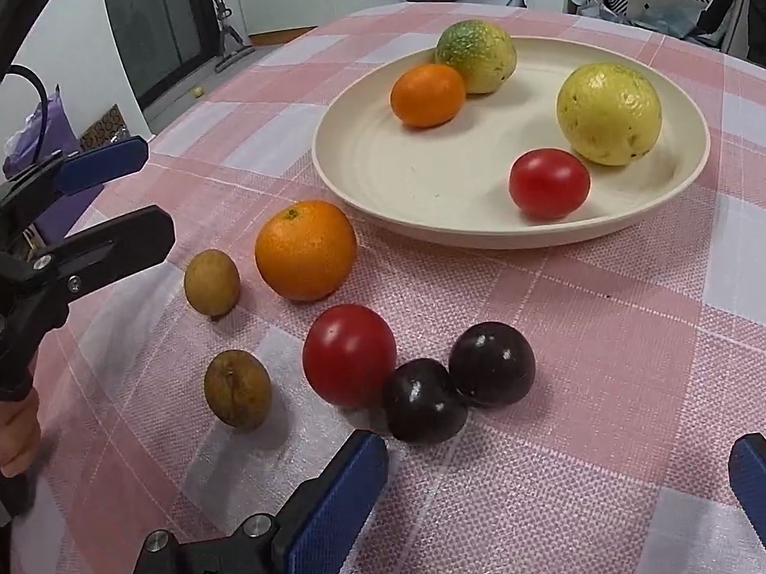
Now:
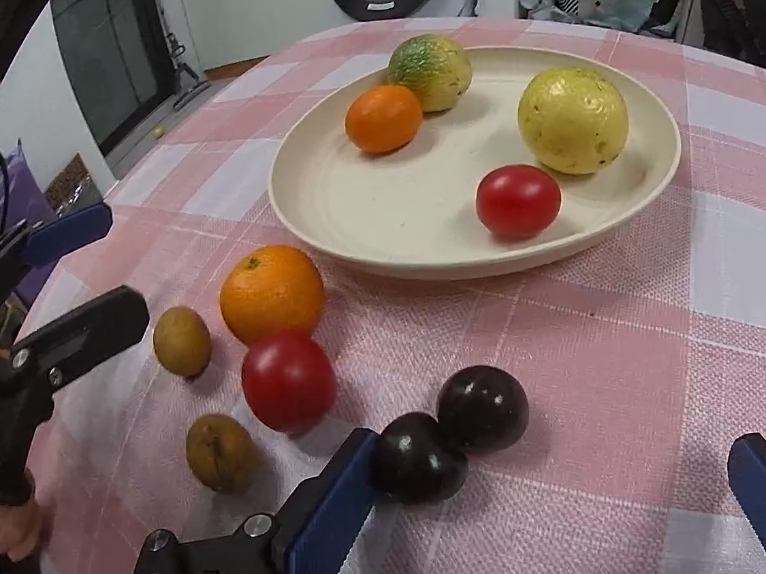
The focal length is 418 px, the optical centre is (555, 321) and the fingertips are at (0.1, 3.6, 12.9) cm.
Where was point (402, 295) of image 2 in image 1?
[430, 259]
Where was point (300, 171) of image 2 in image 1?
[343, 136]
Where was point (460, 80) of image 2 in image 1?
[505, 66]
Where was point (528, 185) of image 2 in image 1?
[560, 169]
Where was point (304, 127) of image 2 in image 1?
[349, 96]
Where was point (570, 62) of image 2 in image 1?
[612, 58]
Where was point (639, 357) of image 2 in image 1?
[647, 341]
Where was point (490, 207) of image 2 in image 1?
[522, 185]
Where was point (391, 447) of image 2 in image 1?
[401, 388]
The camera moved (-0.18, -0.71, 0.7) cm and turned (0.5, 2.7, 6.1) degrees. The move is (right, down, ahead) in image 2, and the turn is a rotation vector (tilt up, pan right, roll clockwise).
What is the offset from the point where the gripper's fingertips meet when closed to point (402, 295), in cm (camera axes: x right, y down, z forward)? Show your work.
Same point in image 1: (430, 259)
Lens distortion: too large to triangulate
Depth by eye ≈ 14.3 cm
Right of the camera ≈ -5.5 cm
Down from the camera ≈ -0.9 cm
From the fingertips = (right, down, depth) - fingertips = (-5.5, -0.9, 14.3) - (0.1, 3.6, 12.9) = (-5.6, -4.5, 1.4) cm
Between the fingers? no
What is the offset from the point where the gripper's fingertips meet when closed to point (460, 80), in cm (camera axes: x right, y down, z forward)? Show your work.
Same point in image 1: (505, 66)
Lens distortion: too large to triangulate
Depth by eye ≈ 19.8 cm
Right of the camera ≈ -5.2 cm
Down from the camera ≈ -13.3 cm
From the fingertips = (right, down, depth) - fingertips = (-5.2, -13.3, 19.8) - (0.1, 3.6, 12.9) = (-5.3, -16.9, 6.9) cm
Between the fingers? no
